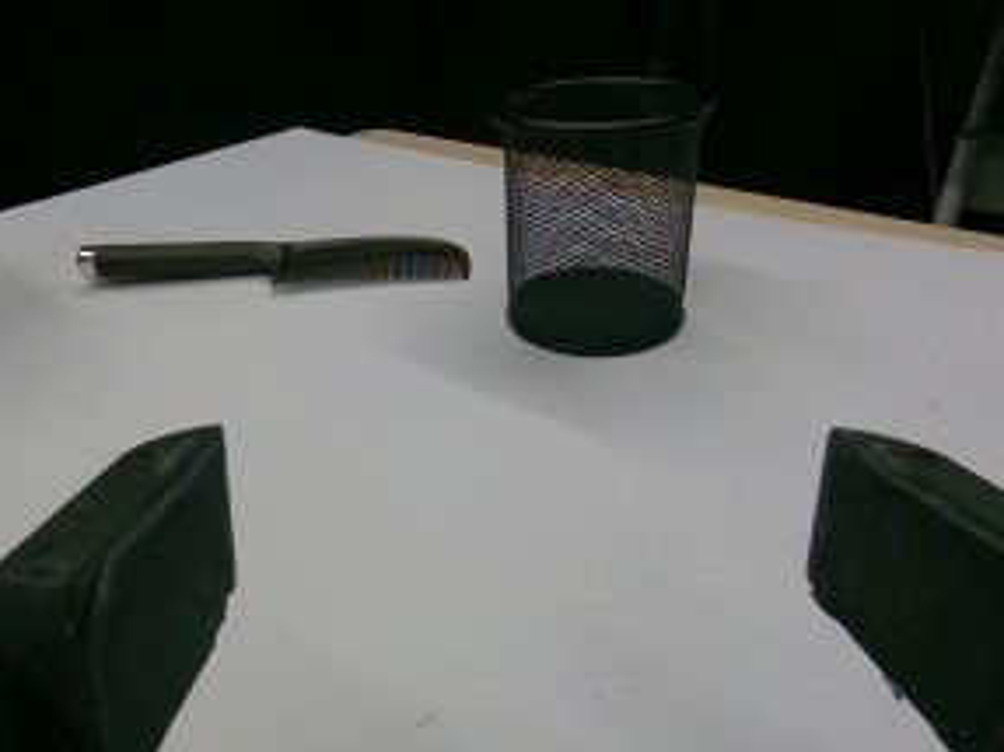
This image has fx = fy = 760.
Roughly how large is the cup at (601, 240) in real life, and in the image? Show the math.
Physical size ≈ 12.6 cm
Edges: (601, 78), (601, 355)
Apparent size = 355 − 78 = 277 px
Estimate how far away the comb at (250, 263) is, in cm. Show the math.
Physical size ≈ 21.6 cm
Edges: (78, 267), (466, 259)
Apparent size = √((466 − 78)² + (267 − 259)²) = 388 px
Distance from the camera = focal length × physical size ÷ apparent size = 760 × 21.6 ÷ 388 = 42.3 cm
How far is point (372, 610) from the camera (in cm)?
22.1
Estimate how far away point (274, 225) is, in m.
0.494
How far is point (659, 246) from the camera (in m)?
0.309
